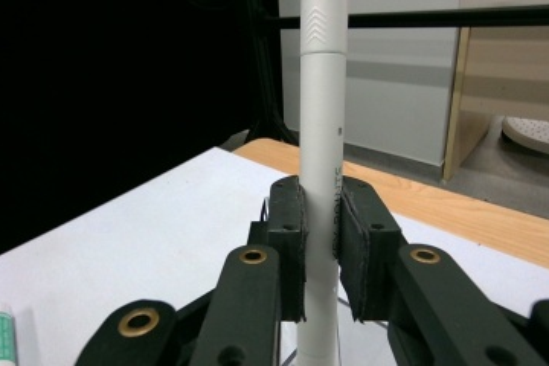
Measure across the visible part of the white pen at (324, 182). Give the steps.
Physical size ≈ 1.2 cm
Edge pixels: (300, 182), (341, 183)
Size in pixels = √((341 − 300)² + (183 − 182)²) = 41 px
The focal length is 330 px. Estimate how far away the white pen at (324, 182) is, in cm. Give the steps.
Depth = focal length × physical size ÷ size in pixels = 330 × 1.2 ÷ 41 = 9.7 cm
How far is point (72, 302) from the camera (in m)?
0.303
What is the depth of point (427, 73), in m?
1.263
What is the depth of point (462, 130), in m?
1.400
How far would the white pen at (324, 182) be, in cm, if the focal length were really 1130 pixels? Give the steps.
Depth = focal length × physical size ÷ size in pixels = 1130 × 1.2 ÷ 41 = 33.1 cm
